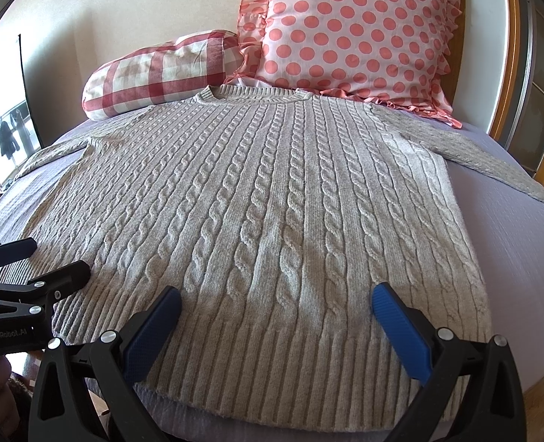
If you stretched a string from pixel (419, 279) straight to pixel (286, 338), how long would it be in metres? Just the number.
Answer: 0.086
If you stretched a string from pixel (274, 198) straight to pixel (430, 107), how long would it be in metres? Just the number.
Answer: 0.498
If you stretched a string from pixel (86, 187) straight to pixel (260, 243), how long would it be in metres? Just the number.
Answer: 0.221
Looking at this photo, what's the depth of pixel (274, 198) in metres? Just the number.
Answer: 0.171
